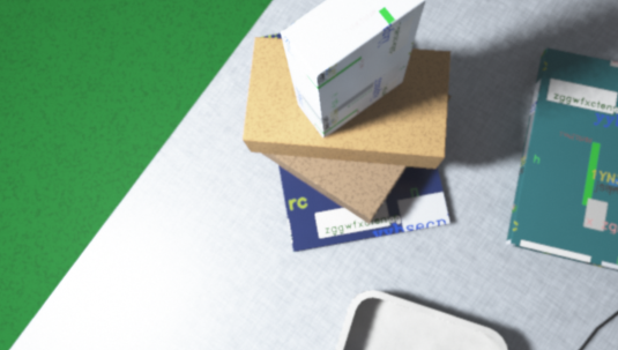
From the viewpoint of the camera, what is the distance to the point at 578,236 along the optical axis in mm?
650

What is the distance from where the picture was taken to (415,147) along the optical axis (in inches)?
22.65

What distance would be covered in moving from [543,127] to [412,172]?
0.144 m

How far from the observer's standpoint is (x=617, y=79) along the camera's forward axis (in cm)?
67.6

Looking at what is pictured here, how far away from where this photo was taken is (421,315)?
2.172 feet

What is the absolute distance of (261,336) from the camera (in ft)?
2.197

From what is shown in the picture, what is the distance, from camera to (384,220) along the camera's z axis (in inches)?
26.47

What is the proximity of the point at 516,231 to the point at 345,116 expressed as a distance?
0.756ft

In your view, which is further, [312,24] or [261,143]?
[261,143]

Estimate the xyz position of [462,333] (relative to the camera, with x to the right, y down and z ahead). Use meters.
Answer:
(0.157, 0.161, 0.657)

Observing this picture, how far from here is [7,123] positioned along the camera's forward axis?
5.625 ft

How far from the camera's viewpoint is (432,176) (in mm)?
678

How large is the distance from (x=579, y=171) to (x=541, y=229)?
73 mm

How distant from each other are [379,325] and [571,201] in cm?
23.4

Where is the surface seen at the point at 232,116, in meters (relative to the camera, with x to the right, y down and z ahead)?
(-0.085, -0.066, 0.713)

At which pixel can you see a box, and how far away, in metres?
(354,46), 0.413 metres
